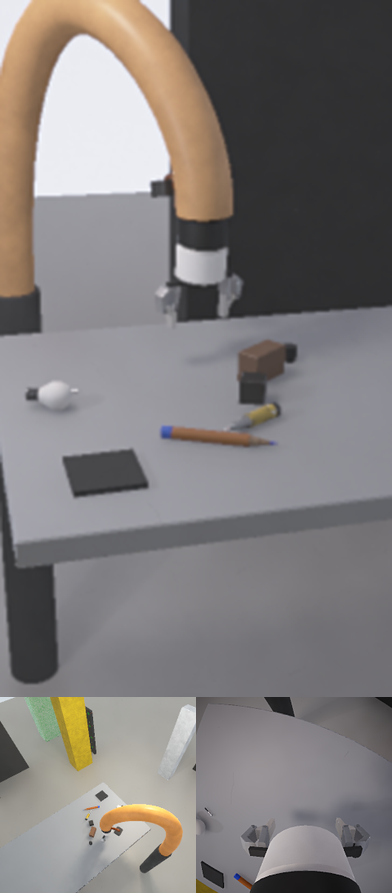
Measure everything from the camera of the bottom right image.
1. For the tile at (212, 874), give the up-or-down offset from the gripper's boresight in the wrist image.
Just 21.4 centimeters down.
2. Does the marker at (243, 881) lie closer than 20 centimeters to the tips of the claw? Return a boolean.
False
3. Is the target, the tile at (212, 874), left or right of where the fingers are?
I'd say left.
